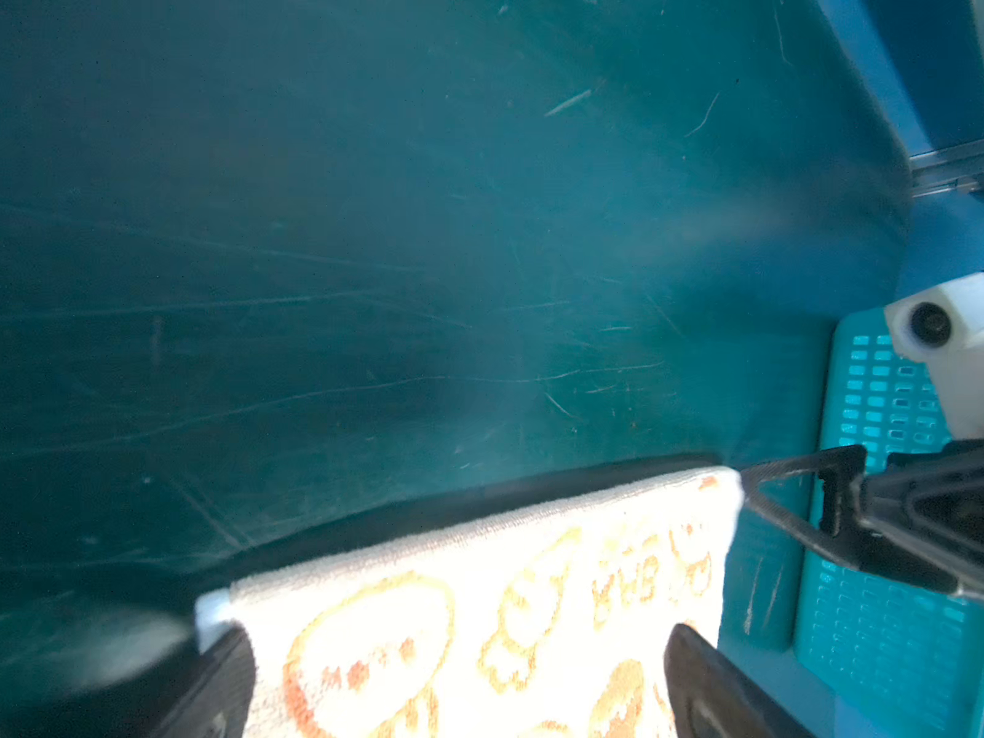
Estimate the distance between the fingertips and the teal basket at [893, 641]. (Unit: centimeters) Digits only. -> 37.8
